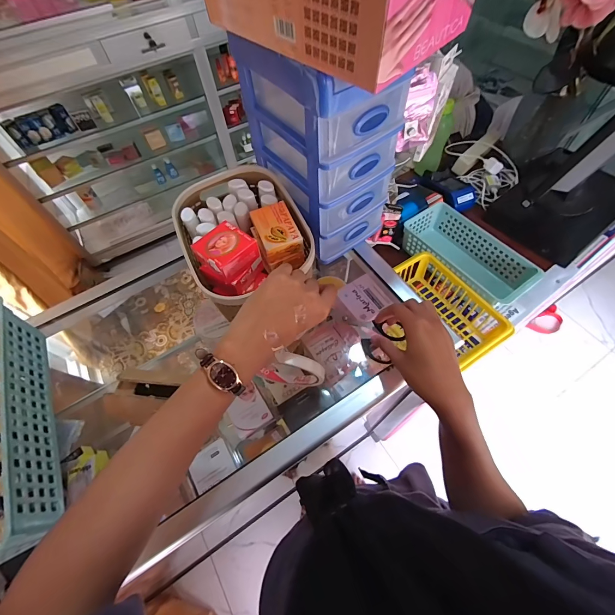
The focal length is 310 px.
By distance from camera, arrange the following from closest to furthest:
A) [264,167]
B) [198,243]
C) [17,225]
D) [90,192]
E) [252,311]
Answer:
[252,311] → [198,243] → [264,167] → [17,225] → [90,192]

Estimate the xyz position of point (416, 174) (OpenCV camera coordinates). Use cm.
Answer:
(32.9, -40.2, 93.5)

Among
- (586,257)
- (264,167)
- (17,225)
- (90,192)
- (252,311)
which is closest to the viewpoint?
(252,311)

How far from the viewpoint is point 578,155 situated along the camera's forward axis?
1.961 feet

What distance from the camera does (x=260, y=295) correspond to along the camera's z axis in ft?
0.999

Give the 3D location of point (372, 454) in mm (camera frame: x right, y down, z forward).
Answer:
(268, 613, 1283)

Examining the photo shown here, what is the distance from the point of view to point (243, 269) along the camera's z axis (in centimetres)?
38.4

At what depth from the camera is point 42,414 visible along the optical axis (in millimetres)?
382

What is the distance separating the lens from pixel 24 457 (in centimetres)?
32.8

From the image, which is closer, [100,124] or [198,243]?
[198,243]

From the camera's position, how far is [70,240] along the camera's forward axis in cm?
154.5

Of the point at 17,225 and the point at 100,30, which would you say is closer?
the point at 100,30

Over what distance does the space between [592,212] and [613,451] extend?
3.371 feet

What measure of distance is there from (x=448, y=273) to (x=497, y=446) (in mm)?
1147

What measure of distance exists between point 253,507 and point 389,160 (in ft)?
4.513

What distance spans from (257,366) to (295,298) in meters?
0.074

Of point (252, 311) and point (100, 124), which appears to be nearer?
point (252, 311)

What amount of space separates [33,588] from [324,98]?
433 millimetres

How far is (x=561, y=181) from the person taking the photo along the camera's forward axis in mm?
648

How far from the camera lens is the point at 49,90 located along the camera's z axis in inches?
49.35

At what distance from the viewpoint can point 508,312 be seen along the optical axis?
0.695 m

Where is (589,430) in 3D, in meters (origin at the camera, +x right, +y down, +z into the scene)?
(1.149, 0.503, 1.257)

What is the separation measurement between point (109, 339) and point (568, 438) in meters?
2.080
